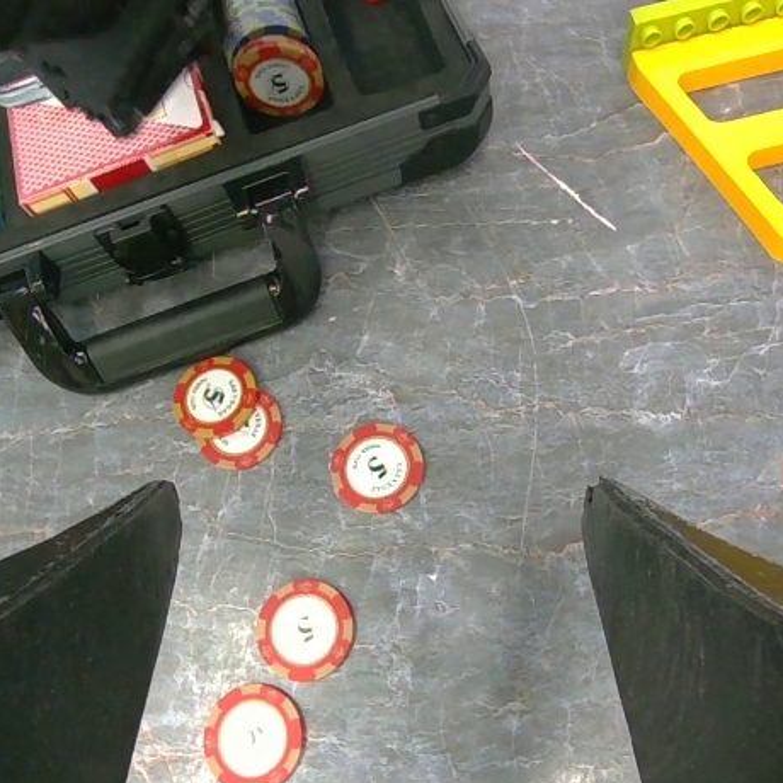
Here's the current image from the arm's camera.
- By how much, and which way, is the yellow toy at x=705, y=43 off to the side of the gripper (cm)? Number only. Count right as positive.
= +15.5
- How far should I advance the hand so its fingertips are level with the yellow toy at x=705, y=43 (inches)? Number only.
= 11.0
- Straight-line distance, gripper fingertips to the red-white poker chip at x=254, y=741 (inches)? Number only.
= 7.1
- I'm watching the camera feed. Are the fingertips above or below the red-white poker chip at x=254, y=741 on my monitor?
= above
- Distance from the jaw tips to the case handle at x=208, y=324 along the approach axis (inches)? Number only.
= 6.3
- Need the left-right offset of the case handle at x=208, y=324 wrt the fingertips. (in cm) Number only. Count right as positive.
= -8.0
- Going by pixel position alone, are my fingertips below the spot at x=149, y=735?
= no
